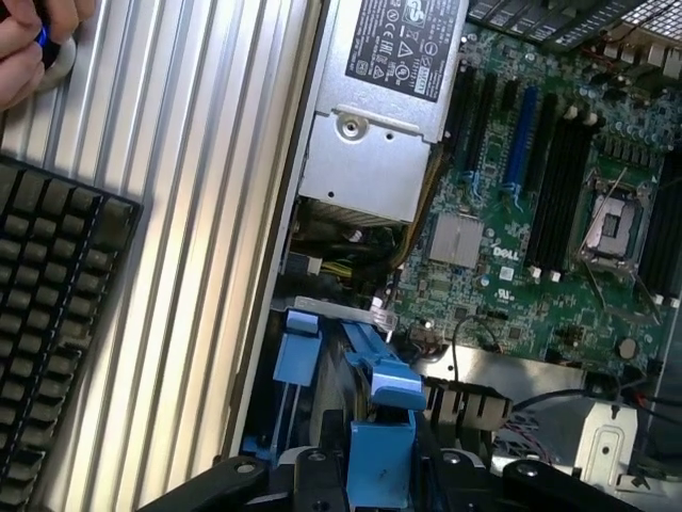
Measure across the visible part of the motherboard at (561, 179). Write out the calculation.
Physical span ≈ 28.9 cm
Edge pixels: (525, 357), (589, 50)
Span in the image = √((589 - 525)² + (357 - 50)²) = 314 px
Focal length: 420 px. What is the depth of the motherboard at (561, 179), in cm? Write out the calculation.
Distance from the camera = focal length · physical span / span in the image = 420 · 28.9 / 314 = 38.7 cm
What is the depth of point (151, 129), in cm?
35.3
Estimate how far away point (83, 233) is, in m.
0.319
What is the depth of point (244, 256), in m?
0.371
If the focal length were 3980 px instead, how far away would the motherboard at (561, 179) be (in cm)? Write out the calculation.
Distance from the camera = focal length · physical span / span in the image = 3980 · 28.9 / 314 = 366.3 cm
